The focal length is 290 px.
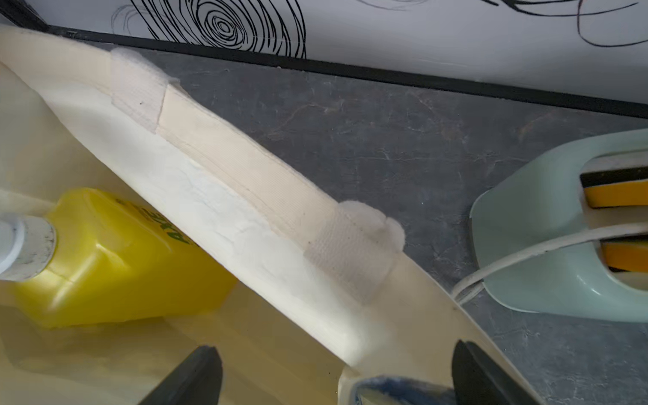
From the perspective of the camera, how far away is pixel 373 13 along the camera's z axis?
38.7 cm

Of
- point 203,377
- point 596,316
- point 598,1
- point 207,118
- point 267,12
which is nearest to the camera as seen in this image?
point 203,377

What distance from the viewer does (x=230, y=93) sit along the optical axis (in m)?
0.47

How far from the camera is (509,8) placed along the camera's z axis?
0.33m

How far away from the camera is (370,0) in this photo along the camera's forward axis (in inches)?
14.70

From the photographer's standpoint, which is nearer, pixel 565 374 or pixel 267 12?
pixel 565 374

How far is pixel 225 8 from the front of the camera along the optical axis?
0.46 meters

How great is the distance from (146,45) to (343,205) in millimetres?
606

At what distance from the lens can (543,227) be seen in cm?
21.0

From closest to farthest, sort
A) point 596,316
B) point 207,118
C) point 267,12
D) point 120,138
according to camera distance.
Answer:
point 207,118, point 120,138, point 596,316, point 267,12

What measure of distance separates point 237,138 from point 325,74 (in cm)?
35.3

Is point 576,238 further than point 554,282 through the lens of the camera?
No

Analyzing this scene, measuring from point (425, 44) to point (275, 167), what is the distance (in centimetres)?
37.3

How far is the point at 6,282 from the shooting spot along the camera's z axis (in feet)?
0.65

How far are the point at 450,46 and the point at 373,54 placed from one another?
4.58 inches

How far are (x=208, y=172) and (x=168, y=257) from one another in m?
0.11

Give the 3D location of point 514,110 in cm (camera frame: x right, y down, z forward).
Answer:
(27.1, -12.2, 39.4)

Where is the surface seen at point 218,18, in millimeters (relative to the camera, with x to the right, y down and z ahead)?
(-175, -286, 477)

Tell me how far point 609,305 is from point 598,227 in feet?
0.16

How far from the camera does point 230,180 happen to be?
0.15 meters

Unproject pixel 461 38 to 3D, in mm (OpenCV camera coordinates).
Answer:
(189, -210, 381)

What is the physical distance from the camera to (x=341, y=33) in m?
0.43

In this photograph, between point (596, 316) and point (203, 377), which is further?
point (596, 316)
